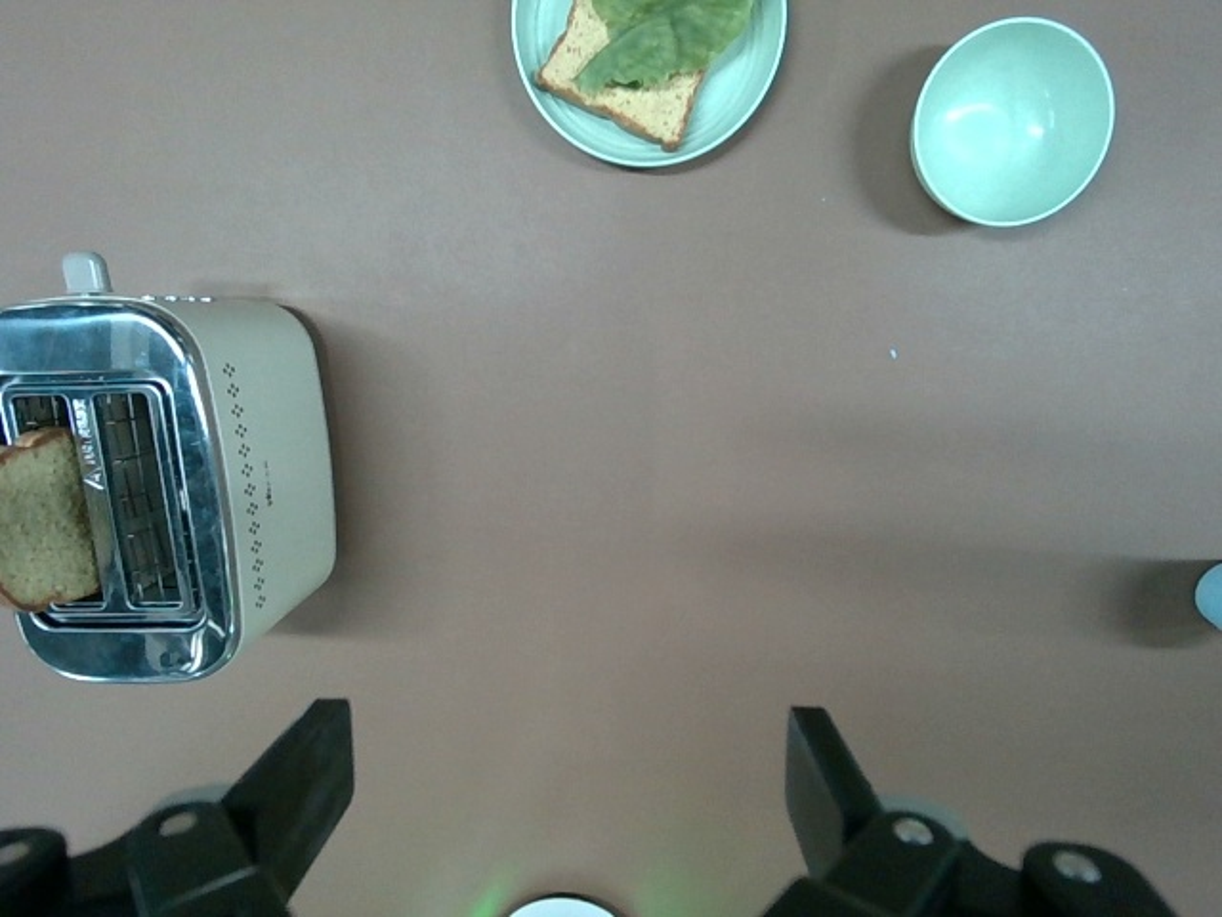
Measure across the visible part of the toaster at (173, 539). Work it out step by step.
Physical span ~ 25.6 cm
Edges: (153, 296), (185, 681)
Span in the image = sqrt((185 - 153)**2 + (681 - 296)**2) = 386 px
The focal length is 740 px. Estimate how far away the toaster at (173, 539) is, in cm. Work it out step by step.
Distance = focal length * physical span / span in the image = 740 * 25.6 / 386 = 49.1 cm
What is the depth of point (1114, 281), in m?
0.57
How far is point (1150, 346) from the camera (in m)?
0.58
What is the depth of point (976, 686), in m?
0.65
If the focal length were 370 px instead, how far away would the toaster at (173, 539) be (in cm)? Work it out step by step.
Distance = focal length * physical span / span in the image = 370 * 25.6 / 386 = 24.5 cm
